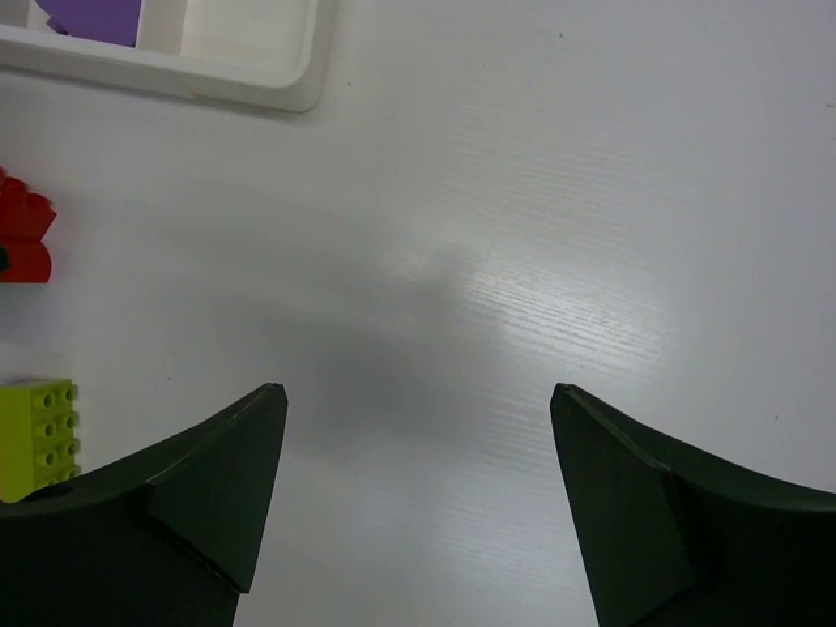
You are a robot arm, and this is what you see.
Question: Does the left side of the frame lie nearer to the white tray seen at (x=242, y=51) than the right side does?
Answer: yes

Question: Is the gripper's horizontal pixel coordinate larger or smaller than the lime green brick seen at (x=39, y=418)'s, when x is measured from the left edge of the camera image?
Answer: larger

